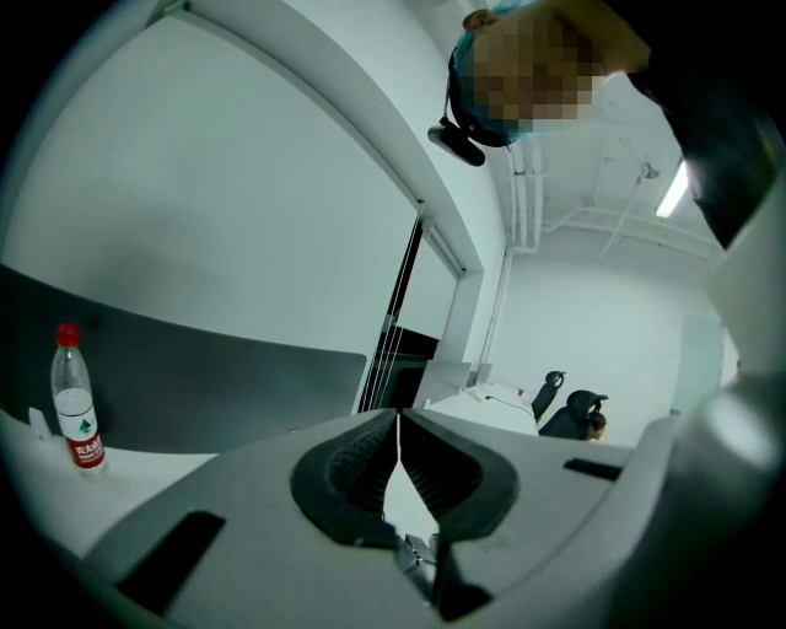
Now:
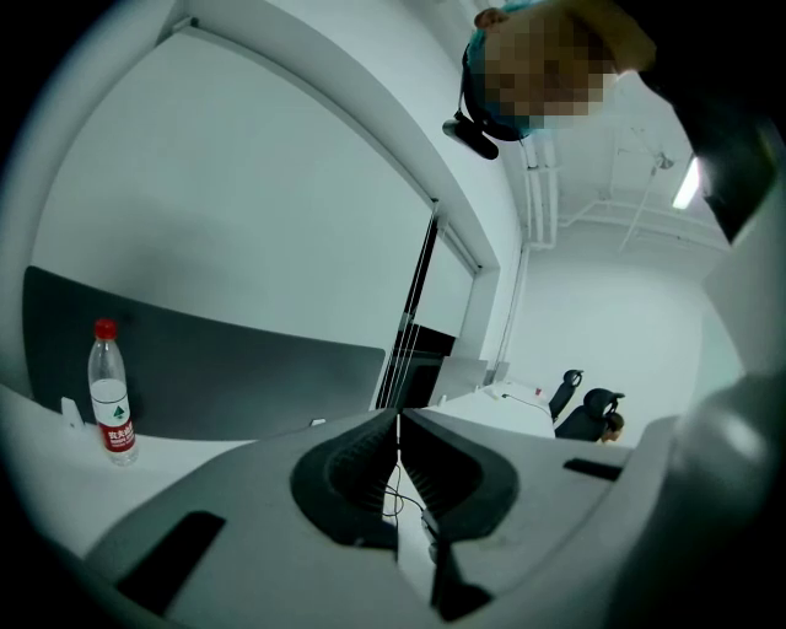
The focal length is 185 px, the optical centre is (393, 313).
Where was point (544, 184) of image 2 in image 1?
[530, 190]
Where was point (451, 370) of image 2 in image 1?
[434, 373]
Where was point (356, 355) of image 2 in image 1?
[337, 361]
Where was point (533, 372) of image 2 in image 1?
[515, 373]
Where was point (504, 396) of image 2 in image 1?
[487, 397]
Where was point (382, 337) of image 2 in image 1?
[363, 342]
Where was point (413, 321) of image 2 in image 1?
[396, 323]
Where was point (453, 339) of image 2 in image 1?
[436, 342]
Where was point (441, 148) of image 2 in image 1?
[430, 150]
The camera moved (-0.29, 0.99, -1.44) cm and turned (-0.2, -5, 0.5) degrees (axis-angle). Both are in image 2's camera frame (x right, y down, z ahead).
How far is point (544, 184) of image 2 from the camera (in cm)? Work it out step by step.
In image 1: (530, 190)
Lens distortion: too large to triangulate
Depth: about 140.0 cm
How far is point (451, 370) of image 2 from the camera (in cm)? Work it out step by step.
In image 1: (434, 373)
Lens distortion: small
With the camera's turn undone = (434, 373) rotated by (0.2, 5, -0.5) degrees = (452, 373)
Disparity in y = 373 - 370 = 3 px, too small to triangulate
Depth: about 83.7 cm
